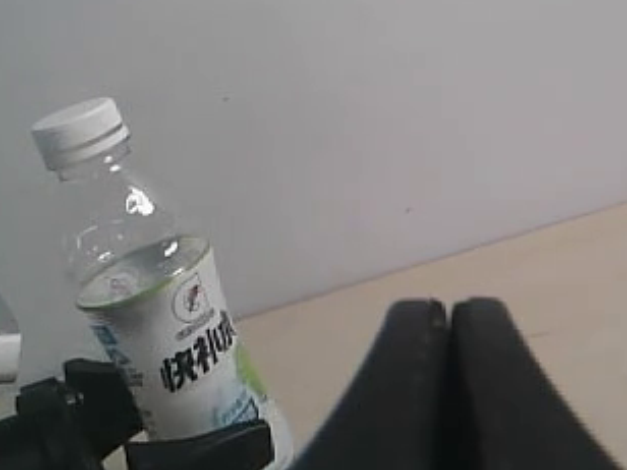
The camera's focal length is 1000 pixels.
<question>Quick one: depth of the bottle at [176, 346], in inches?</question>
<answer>approximately 18.4 inches</answer>
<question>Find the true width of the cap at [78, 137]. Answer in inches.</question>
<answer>approximately 1.4 inches</answer>
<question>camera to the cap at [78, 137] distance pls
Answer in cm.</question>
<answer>approximately 44.7 centimetres</answer>
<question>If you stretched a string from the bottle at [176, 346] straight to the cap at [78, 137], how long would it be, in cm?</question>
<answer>approximately 10.7 centimetres</answer>
